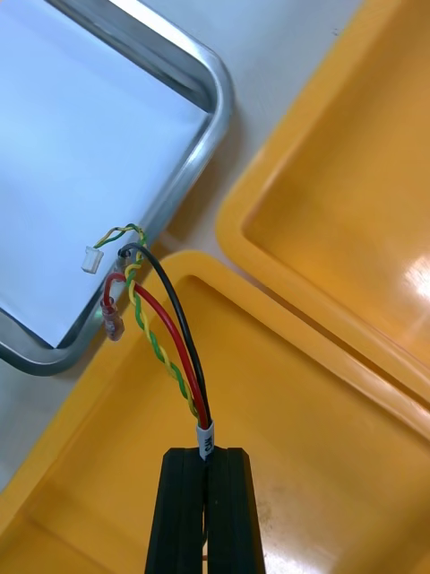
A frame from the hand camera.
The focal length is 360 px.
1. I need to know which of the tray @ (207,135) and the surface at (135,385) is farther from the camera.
surface at (135,385)
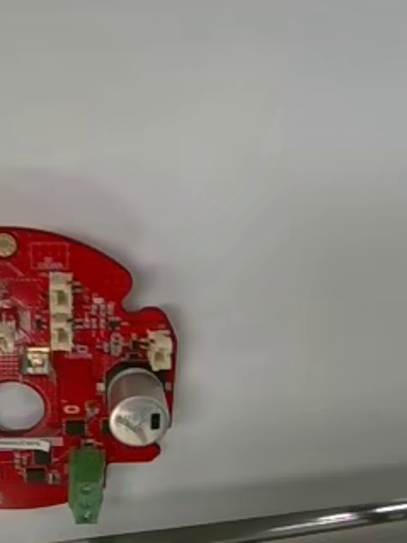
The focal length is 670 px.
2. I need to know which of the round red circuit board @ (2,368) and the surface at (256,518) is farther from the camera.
surface at (256,518)
